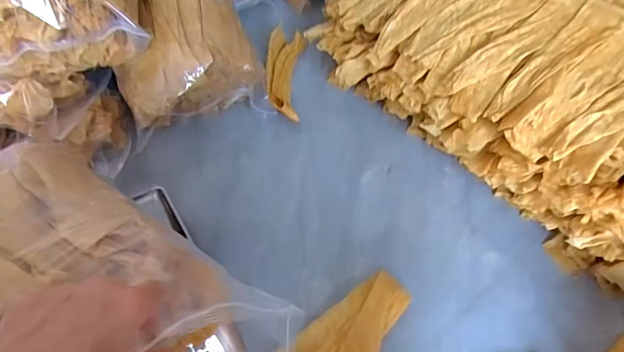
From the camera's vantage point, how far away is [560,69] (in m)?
0.738

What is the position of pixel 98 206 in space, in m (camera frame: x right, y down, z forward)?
(-0.253, 0.036, 0.500)

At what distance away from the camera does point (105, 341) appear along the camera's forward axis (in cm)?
23.5

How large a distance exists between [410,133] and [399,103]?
134mm

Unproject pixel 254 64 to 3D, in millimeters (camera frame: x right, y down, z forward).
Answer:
(-131, -254, 962)

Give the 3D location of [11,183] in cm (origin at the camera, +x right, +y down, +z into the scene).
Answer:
(-38.2, 0.9, 53.5)

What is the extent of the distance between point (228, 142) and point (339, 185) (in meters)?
0.276

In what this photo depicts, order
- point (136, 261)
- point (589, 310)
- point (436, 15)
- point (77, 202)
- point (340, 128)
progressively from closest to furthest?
point (136, 261)
point (77, 202)
point (589, 310)
point (436, 15)
point (340, 128)

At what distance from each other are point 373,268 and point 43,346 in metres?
0.651

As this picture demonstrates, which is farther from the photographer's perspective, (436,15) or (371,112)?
(371,112)

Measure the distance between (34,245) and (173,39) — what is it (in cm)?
56.6

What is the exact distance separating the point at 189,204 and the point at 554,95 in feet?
2.315

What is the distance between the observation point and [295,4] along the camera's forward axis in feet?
4.448

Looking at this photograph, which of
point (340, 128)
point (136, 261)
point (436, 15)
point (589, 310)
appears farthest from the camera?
point (340, 128)

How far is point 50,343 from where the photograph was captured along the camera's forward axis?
21.8 cm

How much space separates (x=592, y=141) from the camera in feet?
2.230

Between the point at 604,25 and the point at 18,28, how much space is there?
3.535 feet

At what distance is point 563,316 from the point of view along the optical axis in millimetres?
741

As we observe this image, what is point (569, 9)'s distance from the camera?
0.827 m

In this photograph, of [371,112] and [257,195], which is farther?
[371,112]

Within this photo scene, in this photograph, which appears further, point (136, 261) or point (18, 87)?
point (18, 87)

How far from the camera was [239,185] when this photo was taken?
916 millimetres

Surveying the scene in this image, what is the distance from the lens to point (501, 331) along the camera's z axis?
72.7cm
